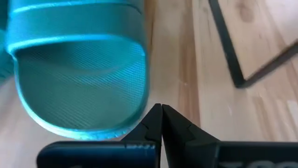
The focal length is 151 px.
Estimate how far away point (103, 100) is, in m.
0.113
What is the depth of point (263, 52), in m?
0.157
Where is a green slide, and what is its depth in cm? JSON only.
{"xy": [79, 70], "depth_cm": 12.1}
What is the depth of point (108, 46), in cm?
13.0
